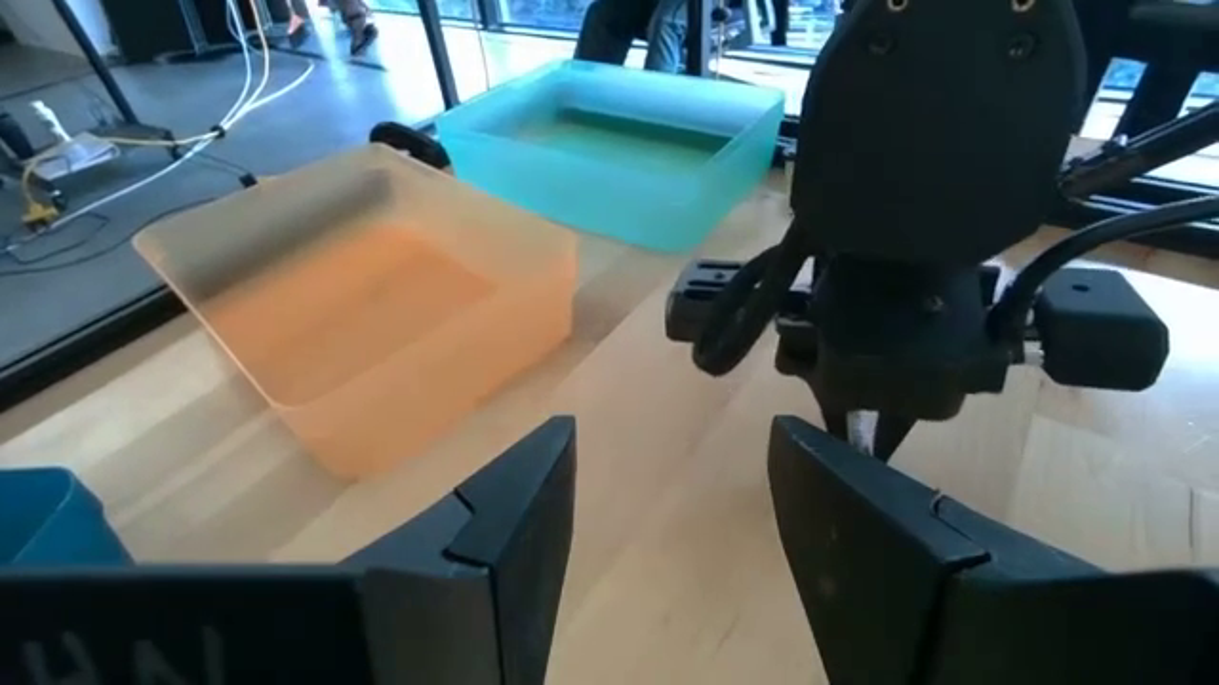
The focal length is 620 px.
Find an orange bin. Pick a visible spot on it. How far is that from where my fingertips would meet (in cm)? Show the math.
Where the fingertips would meet: at (672, 457), depth ≈ 11.0 cm
Orange bin: at (374, 284), depth ≈ 46.7 cm
Forward = object depth - fingertip depth = 46.7 - 11.0 = 35.7 cm
Right of the fingertips ≈ -19.3 cm
Down from the fingertips ≈ -6.8 cm
Total distance = √(forward² + right² + down²) = √(35.7² + (-19.3)² + (-6.8)²) = 41.1 cm
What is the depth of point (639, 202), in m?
0.461
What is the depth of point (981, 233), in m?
0.151
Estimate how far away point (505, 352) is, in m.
0.362
